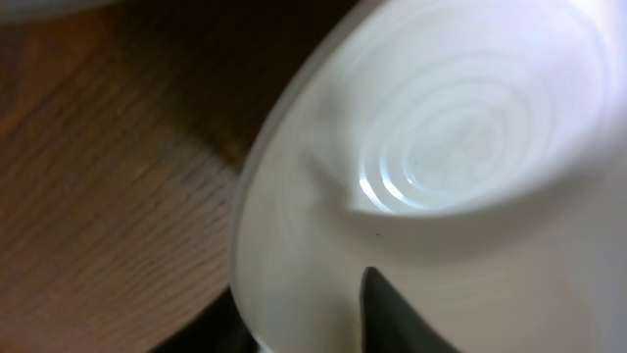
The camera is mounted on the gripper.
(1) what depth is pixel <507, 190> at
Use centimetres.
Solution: 9.9 cm
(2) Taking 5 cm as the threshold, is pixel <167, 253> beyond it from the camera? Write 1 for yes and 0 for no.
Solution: 1
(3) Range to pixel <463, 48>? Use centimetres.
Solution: 7.5 cm
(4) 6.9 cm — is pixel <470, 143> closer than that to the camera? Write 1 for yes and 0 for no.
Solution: 0
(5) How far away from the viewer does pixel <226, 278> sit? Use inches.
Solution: 4.9 in
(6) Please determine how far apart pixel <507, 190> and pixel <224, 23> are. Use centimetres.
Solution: 9.5 cm
